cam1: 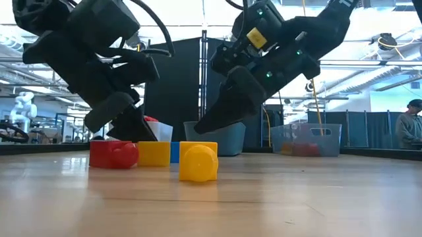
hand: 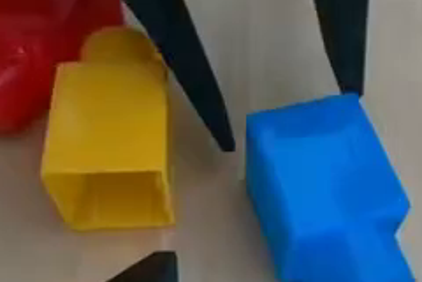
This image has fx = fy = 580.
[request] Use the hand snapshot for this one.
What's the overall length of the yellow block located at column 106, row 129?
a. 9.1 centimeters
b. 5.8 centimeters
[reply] b
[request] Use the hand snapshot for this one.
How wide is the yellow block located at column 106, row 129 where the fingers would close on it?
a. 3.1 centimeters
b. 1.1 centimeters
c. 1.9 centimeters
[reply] a
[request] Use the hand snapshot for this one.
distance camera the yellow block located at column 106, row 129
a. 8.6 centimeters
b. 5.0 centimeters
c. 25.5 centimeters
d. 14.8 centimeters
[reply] d
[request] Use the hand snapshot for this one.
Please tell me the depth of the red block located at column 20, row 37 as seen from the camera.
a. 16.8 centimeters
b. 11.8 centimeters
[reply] a
